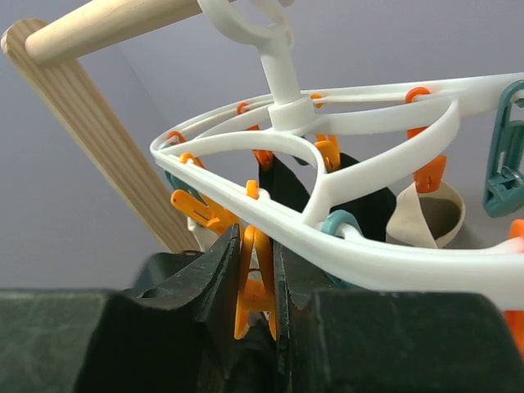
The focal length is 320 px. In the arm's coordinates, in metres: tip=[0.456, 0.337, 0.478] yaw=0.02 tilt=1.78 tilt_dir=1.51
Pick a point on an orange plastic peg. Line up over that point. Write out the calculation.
Orange plastic peg: pixel (249, 303)
Going straight down, the gripper lands at: (257, 234)
Error right in the image ≈ -0.007 m
Error up in the image ≈ -0.027 m
Image right, in the arm's axes = (cos(yaw), sin(yaw)) = (cos(0.02), sin(0.02)) = (1.000, 0.020)
Image up, in the arm's axes = (-sin(yaw), cos(yaw)) = (-0.020, 1.000)
Move = error right × image right + error up × image up = -0.007 × (1.000, 0.020) + (-0.027) × (-0.020, 1.000) = (-0.006, -0.027) m
New position = tip + move = (0.456, 0.337) + (-0.006, -0.027) = (0.450, 0.310) m
Distance to move = √((-0.006)² + (-0.027)²) = 0.028 m
Lined up already (within 0.02 m)? 0.028 ≥ 0.02, so no
